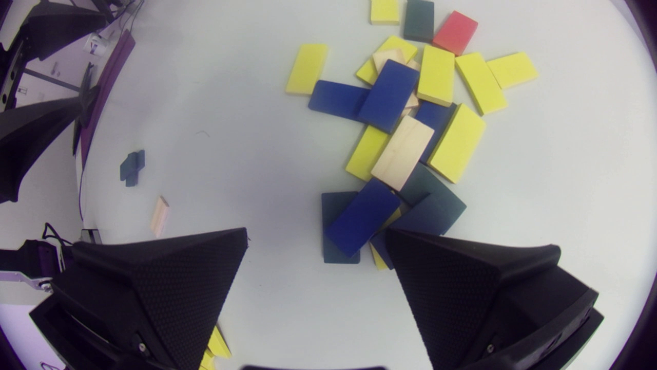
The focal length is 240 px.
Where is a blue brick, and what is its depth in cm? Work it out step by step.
Location: (361, 216)
Endpoints: (337, 246), (389, 187)
Size in pixels = √((389 - 337)² + (246 - 187)²) = 79 px
Real size ≈ 4.3 cm
Depth = focal length · real size / size in pixels = 240 · 4.3 / 79 = 13.1 cm
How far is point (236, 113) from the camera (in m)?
0.176
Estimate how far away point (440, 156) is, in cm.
11.4
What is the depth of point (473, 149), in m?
0.110
